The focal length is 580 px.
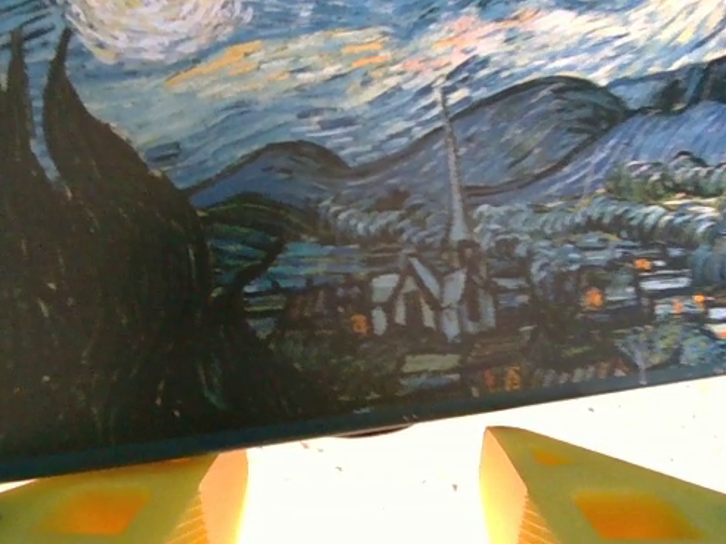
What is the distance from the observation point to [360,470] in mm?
155

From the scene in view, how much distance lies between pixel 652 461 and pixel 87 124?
0.594 feet

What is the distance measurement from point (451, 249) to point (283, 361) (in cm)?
2.7

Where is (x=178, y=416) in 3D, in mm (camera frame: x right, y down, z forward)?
(-22, 17, 69)

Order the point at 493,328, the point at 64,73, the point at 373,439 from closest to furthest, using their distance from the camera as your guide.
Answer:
the point at 64,73 < the point at 493,328 < the point at 373,439

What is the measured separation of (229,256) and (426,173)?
0.029 meters

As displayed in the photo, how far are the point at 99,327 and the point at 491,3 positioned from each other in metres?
0.067

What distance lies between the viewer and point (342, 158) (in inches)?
2.93

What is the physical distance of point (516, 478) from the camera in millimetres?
76

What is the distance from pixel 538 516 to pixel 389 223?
40 mm

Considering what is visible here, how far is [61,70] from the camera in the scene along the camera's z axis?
0.062m

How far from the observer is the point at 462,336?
0.265 ft

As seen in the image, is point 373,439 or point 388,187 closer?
point 388,187

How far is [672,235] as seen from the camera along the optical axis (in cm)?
9.1

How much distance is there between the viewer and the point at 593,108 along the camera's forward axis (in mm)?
85

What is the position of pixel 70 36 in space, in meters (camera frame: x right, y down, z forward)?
(-0.032, -0.026, 0.062)

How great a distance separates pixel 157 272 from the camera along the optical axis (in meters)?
0.066

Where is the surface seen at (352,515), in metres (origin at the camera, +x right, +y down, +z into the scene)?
(-0.003, 0.064, 0.154)

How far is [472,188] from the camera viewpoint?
0.080 meters

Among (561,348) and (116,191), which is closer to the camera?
(116,191)

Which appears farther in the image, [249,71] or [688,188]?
[688,188]

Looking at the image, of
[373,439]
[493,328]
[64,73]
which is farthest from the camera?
[373,439]

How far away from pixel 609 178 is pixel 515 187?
0.017 m
